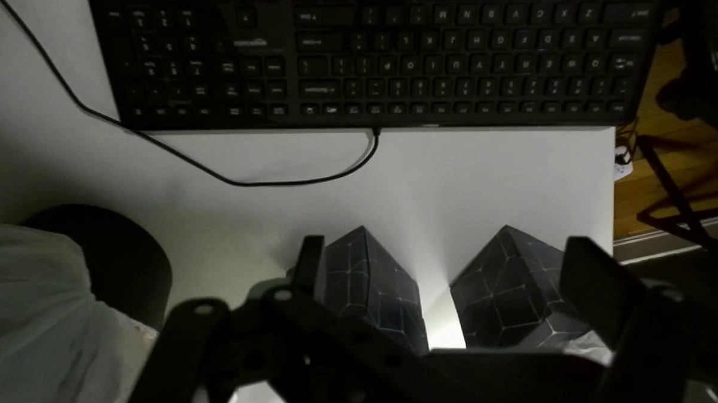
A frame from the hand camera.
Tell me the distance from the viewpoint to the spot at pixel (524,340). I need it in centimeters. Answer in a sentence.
The distance from the camera to the spot at pixel (524,340) is 38.2 cm.

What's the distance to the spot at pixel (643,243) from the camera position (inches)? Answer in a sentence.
The range from the camera to the spot at pixel (643,243) is 54.3 in.

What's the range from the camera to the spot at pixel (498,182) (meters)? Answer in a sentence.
In this image, the depth of the spot at pixel (498,182) is roughly 0.449 m.

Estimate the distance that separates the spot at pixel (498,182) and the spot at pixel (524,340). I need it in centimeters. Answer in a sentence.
A straight line from the spot at pixel (498,182) to the spot at pixel (524,340) would be 15.6 cm long.

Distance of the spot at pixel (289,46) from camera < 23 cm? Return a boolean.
false

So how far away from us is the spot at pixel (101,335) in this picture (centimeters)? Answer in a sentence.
The camera sees the spot at pixel (101,335) at a depth of 30.7 cm.

